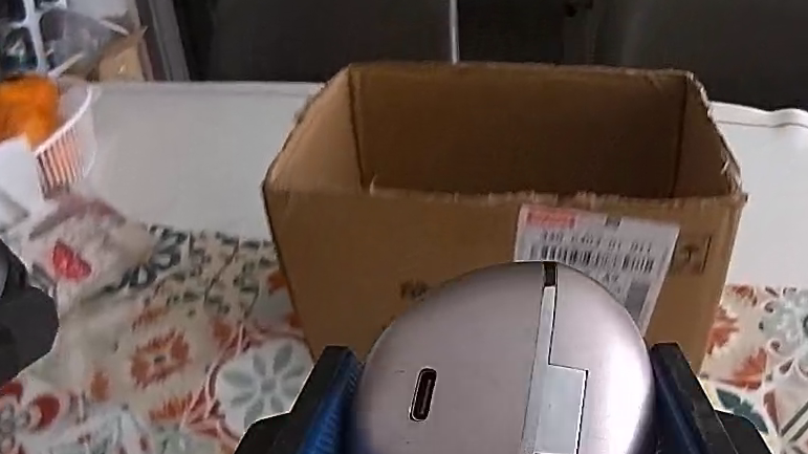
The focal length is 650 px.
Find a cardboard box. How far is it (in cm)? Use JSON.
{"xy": [412, 174], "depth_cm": 46.2}
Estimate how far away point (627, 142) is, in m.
0.427
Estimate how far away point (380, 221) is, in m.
0.303
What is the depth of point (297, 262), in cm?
32.6
